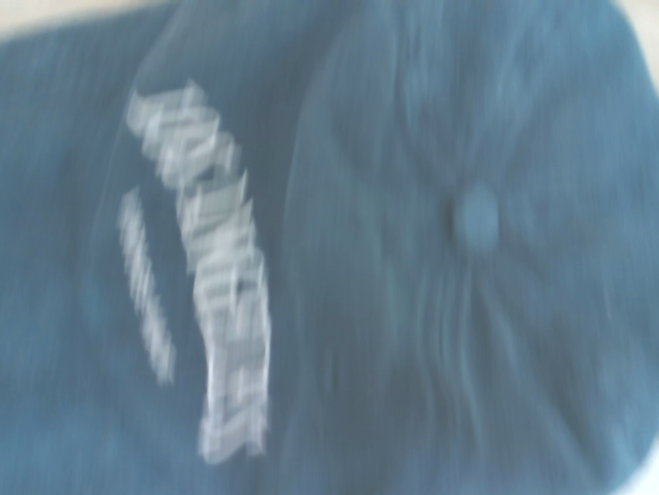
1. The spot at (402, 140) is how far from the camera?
Approximately 192 millimeters.
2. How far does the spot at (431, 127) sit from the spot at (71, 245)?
I'd say 114 millimeters.
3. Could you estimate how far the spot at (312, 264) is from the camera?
That's 183 millimeters.
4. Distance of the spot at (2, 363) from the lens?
Roughly 180 millimeters from the viewpoint.
